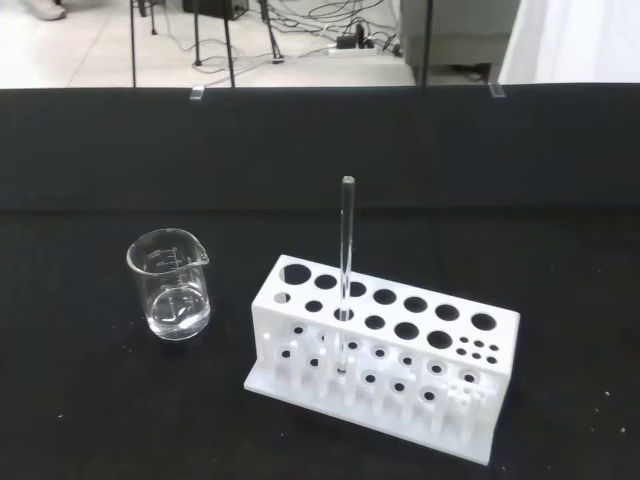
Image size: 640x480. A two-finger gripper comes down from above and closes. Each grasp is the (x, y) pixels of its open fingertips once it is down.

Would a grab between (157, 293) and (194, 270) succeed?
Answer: No

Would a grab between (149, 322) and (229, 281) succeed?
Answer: No

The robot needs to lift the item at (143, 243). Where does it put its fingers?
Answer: [[124, 284], [216, 261]]

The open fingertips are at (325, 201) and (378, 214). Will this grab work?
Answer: Yes

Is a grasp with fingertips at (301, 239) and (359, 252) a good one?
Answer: No

